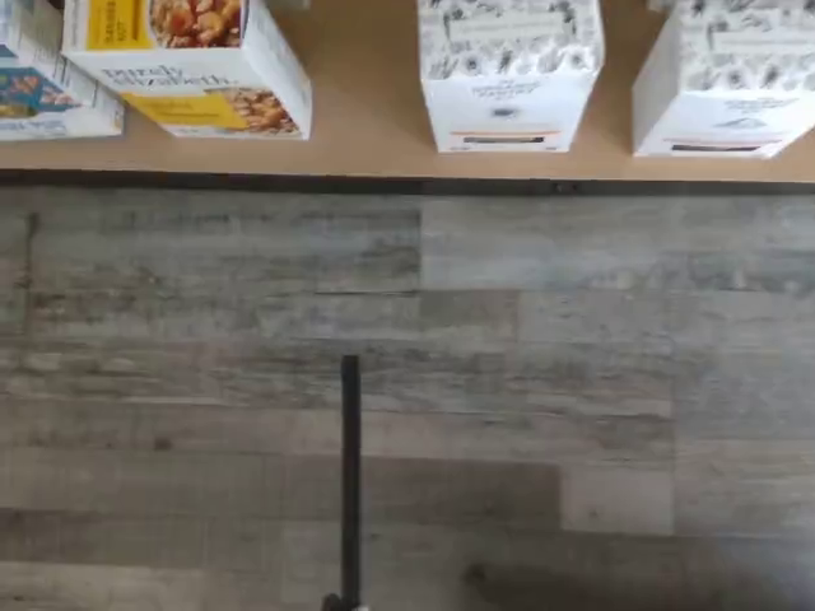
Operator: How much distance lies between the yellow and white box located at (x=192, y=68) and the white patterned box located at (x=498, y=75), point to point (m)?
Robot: Approximately 0.220 m.
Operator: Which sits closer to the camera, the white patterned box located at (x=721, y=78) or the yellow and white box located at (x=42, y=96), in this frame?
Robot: The white patterned box.
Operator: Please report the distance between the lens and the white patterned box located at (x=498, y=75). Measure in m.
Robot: Approximately 0.531 m.
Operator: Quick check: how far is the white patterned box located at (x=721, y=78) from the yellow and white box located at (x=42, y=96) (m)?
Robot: Approximately 0.529 m.
